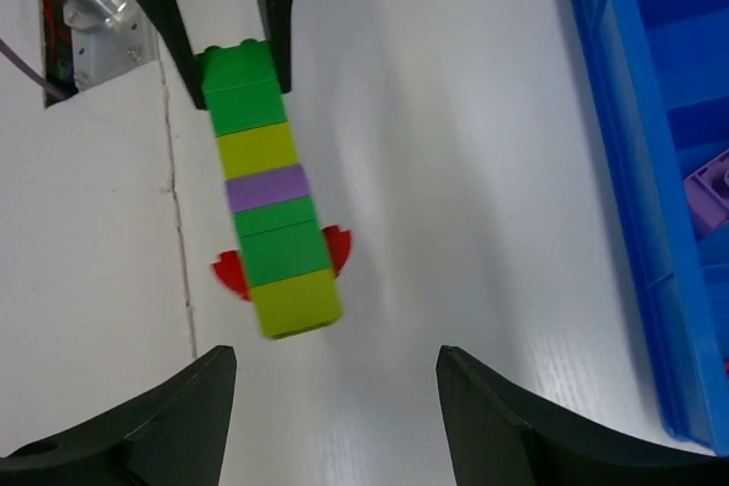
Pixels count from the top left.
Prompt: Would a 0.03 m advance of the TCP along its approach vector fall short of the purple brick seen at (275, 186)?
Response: yes

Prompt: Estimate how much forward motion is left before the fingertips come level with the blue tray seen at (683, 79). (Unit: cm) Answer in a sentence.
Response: Looking down the gripper's axis, the fingertips are behind the blue tray seen at (683, 79) by 20.6 cm.

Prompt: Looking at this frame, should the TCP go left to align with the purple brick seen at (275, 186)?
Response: yes

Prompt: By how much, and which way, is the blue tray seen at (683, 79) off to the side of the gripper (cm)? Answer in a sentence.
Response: The left/right displacement of the blue tray seen at (683, 79) relative to the tool tip is 21.3 cm to the right.

